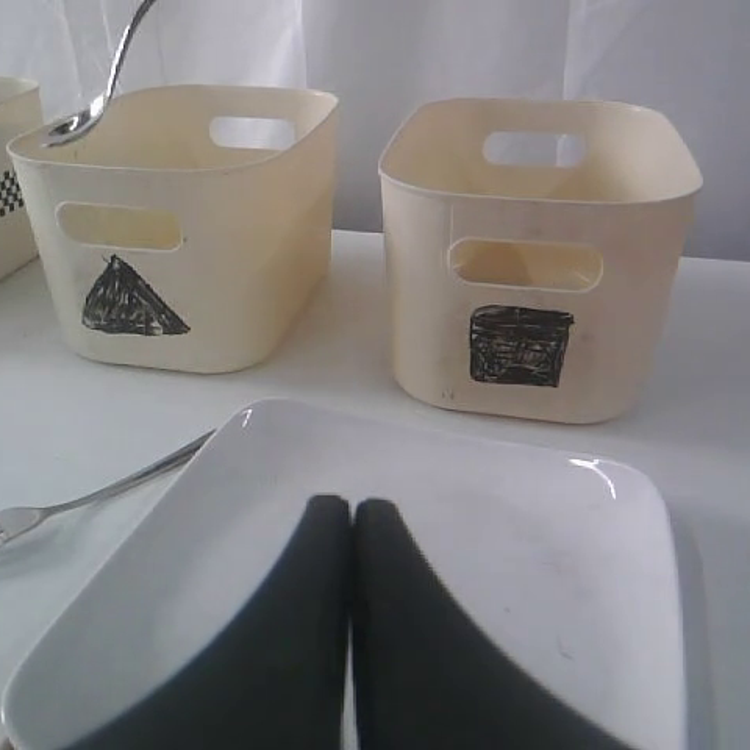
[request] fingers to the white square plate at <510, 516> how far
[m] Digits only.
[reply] 0.275
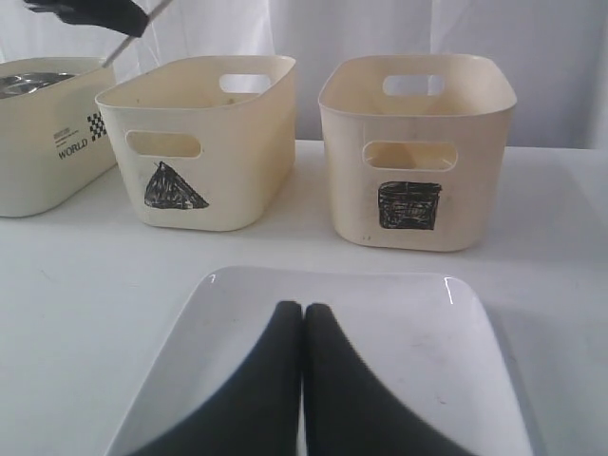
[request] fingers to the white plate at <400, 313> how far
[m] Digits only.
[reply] 0.274
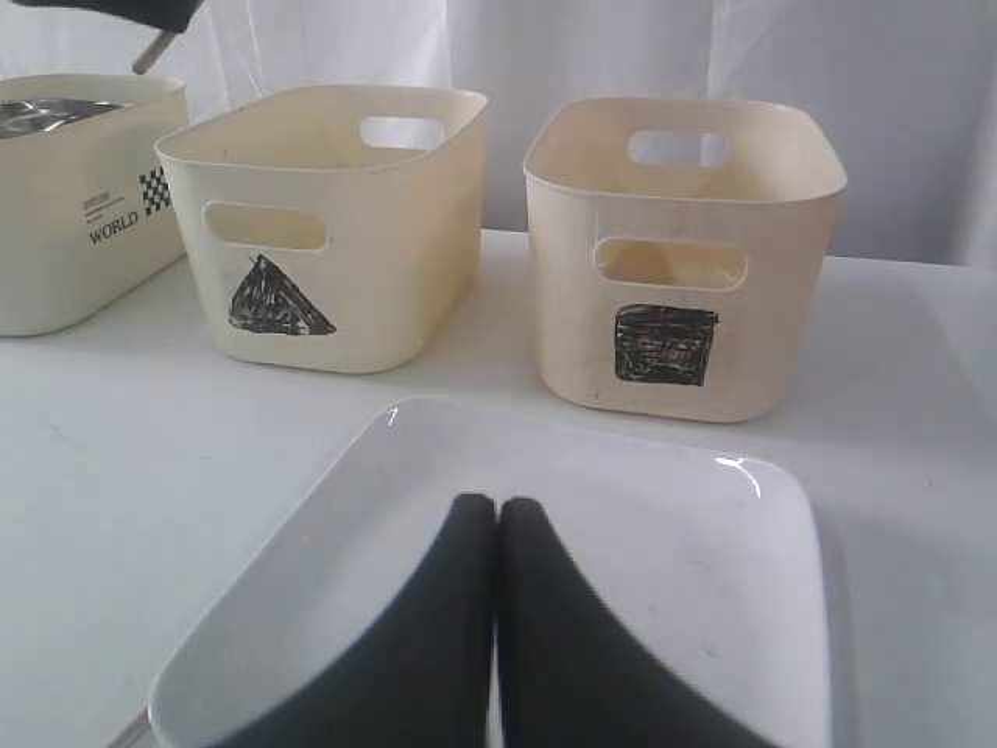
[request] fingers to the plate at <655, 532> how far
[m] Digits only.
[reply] 0.269
